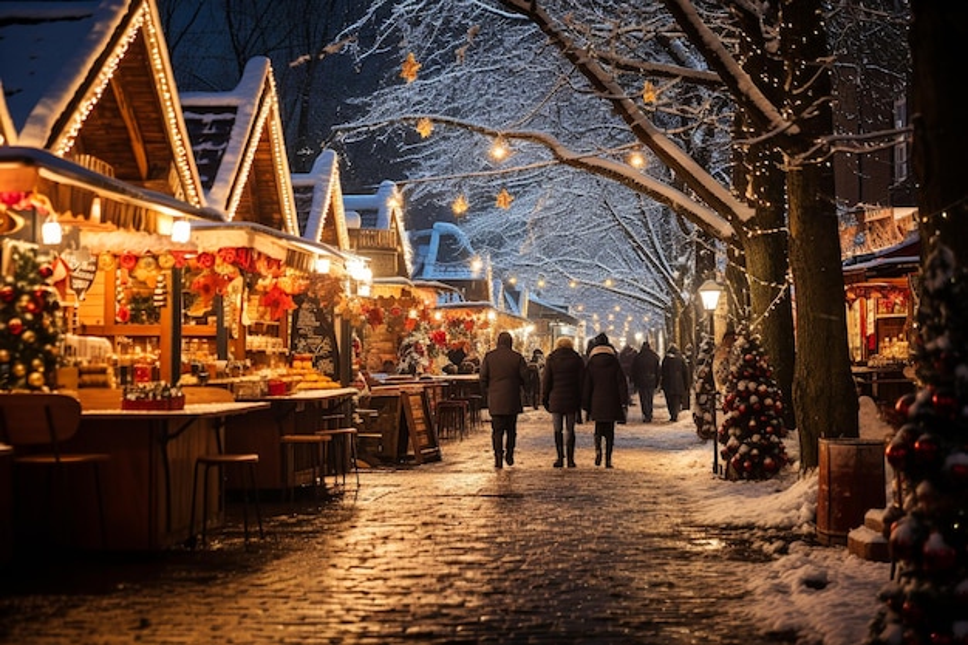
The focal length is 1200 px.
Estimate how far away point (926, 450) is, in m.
6.500
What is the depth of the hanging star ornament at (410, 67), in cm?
1341.4
